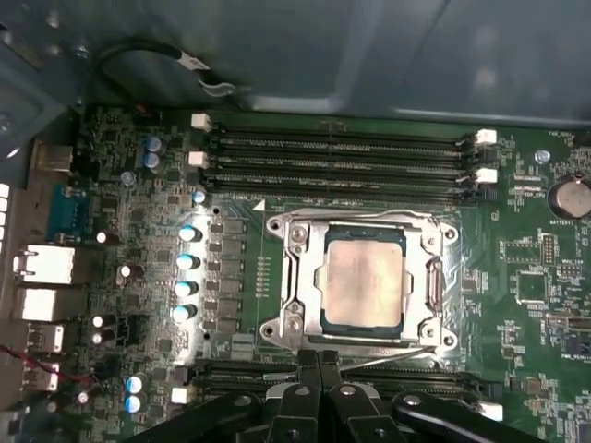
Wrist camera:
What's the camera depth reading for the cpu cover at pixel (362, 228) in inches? About 7.7 inches.
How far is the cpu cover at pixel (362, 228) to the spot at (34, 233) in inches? About 6.4 inches.
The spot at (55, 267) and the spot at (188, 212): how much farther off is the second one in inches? About 1.3 inches.
